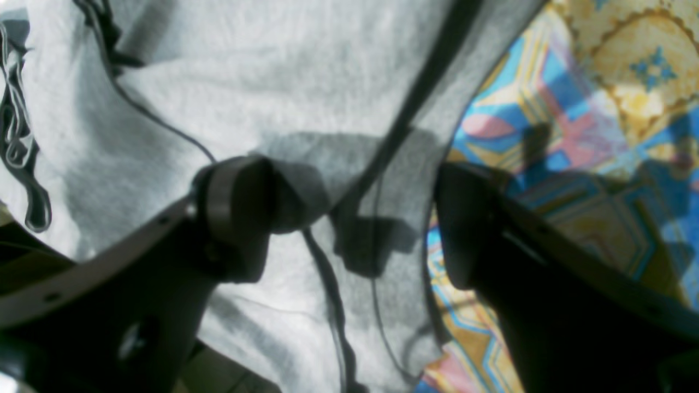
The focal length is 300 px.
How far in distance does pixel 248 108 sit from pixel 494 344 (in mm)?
138

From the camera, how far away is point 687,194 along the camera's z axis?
0.088 meters

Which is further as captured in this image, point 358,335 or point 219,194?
point 358,335

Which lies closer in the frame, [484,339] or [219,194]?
[219,194]

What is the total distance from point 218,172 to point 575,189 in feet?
0.366

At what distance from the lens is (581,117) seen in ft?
0.301

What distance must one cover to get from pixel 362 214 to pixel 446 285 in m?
0.049

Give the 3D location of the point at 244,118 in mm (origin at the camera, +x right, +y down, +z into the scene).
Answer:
(-38, -28, 108)

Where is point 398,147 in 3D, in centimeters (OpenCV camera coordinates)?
(1.6, -1.6, 9.7)

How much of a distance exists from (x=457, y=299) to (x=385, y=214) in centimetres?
5.1

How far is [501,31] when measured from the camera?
0.090m

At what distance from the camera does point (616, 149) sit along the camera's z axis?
91 mm

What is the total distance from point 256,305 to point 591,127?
0.568 feet

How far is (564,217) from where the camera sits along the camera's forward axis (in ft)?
0.334

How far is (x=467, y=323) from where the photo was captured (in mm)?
130

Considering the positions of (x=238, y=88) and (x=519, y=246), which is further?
(x=238, y=88)

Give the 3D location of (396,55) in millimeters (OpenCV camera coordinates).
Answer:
(15, -45, 95)

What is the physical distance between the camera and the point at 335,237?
11.8 centimetres

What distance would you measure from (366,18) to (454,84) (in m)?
0.036

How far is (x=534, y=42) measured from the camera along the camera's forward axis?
0.090 metres

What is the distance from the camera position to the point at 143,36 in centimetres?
12.3

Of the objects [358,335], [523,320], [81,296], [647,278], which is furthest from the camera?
[358,335]

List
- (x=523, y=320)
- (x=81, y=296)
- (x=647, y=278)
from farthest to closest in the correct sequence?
(x=647, y=278)
(x=523, y=320)
(x=81, y=296)
